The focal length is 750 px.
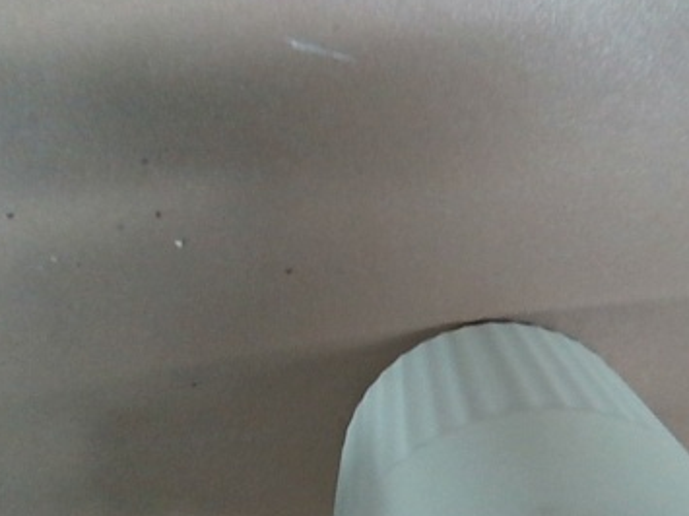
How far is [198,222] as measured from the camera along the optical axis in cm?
18.4

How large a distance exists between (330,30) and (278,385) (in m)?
0.09

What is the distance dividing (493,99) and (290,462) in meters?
0.11

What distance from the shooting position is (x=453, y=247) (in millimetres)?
178

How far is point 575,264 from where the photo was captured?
175 millimetres

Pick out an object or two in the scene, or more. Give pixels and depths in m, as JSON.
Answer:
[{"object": "cup", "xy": [492, 480], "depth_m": 0.115}]

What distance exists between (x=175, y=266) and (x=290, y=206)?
0.03 m

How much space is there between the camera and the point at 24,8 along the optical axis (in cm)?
17.5

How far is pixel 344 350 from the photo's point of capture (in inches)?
7.43

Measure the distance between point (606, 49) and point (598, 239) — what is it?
43mm

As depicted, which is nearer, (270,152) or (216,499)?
(270,152)

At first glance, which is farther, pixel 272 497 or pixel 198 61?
pixel 272 497

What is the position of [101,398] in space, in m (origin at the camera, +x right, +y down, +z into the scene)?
(-0.061, 0.036, 0.201)

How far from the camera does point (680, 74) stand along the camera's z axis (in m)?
0.16

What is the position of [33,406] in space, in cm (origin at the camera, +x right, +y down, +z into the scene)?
(-7.9, 3.9, 20.4)

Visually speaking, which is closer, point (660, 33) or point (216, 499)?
point (660, 33)

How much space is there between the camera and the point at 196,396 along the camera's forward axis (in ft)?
0.65

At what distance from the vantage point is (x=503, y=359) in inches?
6.26
